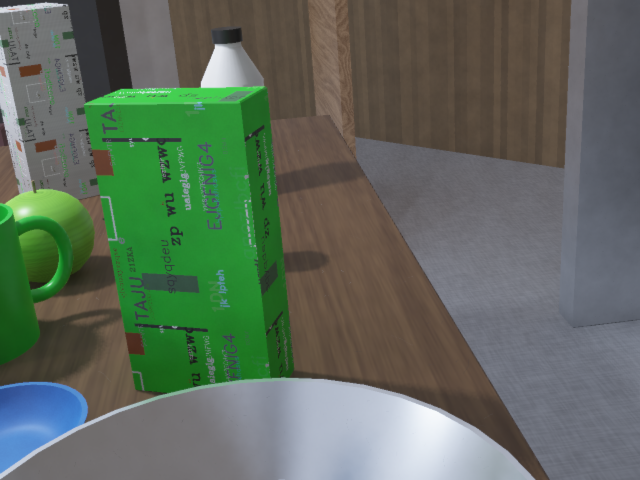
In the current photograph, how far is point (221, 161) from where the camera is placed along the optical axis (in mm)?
410

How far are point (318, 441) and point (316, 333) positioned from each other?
0.15 metres

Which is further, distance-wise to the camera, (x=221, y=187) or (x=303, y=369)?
(x=303, y=369)

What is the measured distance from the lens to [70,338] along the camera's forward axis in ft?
1.82

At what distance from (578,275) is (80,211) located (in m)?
1.31

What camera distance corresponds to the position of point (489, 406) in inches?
17.39

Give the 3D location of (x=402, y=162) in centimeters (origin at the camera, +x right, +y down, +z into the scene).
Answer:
(31.8, -29.9, 307.5)

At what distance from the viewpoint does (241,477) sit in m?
0.39

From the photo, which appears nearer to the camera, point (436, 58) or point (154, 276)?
point (154, 276)

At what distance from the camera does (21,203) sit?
622 millimetres

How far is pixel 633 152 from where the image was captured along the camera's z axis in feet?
5.33

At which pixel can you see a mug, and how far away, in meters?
[15,281], 0.529 meters

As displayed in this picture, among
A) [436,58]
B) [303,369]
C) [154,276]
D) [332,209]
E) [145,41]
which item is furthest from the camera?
[145,41]

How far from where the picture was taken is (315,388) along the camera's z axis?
1.289 feet

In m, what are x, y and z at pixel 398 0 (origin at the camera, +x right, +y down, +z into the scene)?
(0.307, -0.937, 3.117)

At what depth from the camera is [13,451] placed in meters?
0.43

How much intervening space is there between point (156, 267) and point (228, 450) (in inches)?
4.48
